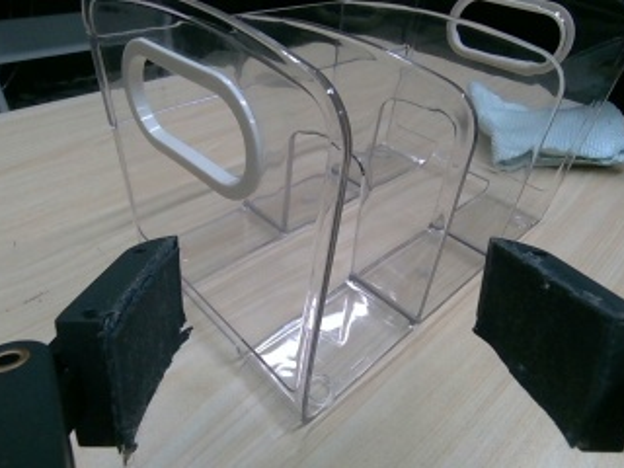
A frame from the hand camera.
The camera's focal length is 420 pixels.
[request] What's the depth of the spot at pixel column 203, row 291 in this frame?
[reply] 23.6 cm.
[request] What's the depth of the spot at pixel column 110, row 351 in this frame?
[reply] 6.3 cm.
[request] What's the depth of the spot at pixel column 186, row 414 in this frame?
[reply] 18.2 cm.
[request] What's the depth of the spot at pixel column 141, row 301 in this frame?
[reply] 7.3 cm.
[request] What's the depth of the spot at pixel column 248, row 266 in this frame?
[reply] 25.2 cm.
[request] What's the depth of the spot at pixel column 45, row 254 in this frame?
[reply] 24.9 cm.
